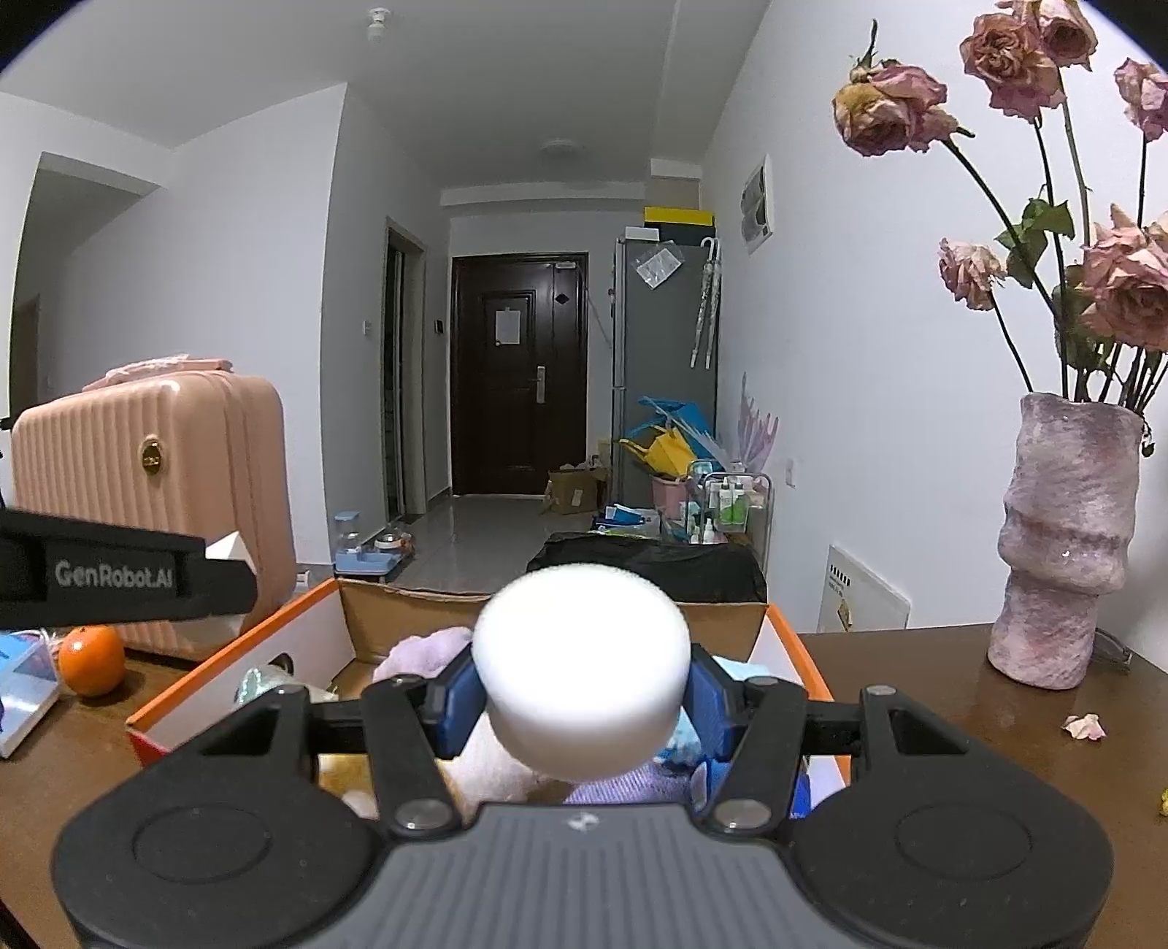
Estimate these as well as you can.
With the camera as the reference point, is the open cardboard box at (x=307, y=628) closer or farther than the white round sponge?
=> farther
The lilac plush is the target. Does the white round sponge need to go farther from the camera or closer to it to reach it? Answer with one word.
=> farther
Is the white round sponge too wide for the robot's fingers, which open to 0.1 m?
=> no
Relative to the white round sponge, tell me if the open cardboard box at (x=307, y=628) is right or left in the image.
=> left
